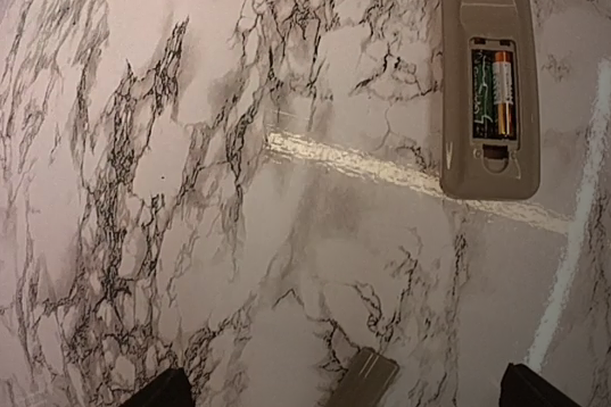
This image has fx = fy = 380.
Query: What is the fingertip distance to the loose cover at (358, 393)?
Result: around 4.5 inches
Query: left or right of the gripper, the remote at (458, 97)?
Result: right
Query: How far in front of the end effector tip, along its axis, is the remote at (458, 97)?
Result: around 4.5 inches
